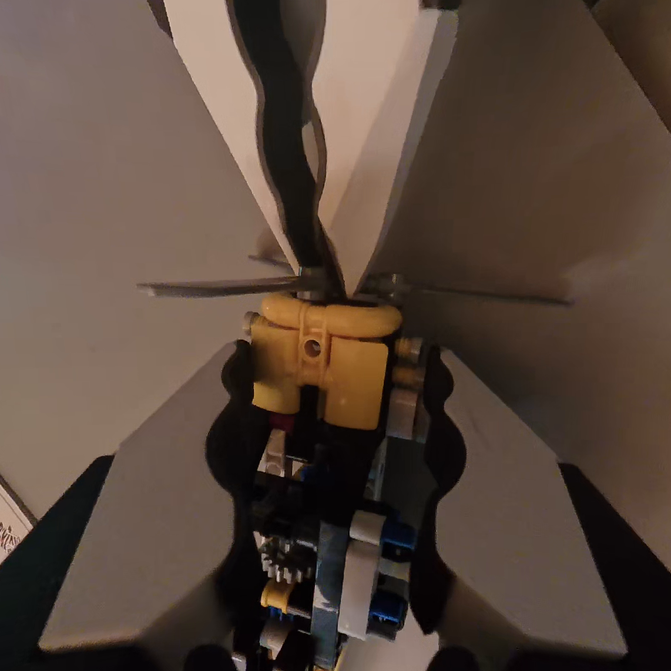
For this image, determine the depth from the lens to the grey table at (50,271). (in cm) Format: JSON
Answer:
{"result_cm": 26.4}
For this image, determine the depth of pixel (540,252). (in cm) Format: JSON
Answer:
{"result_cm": 15.1}
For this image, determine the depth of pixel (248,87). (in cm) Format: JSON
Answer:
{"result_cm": 11.3}
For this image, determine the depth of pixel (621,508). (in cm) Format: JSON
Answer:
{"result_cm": 13.5}
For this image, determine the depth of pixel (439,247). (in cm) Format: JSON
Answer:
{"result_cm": 16.6}
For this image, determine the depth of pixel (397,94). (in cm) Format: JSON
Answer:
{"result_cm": 10.0}
